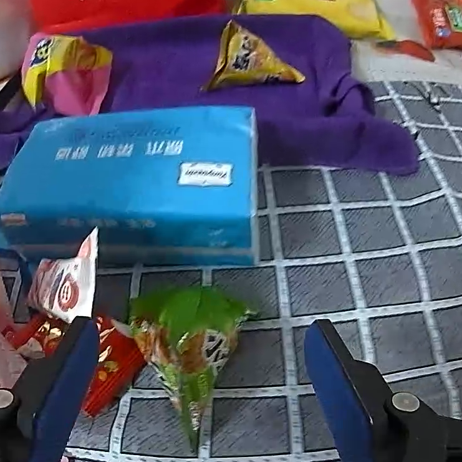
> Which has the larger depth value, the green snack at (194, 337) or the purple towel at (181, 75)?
The purple towel
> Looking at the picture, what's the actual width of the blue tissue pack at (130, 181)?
About 3.7 inches
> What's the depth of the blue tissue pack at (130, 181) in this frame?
About 7.8 inches
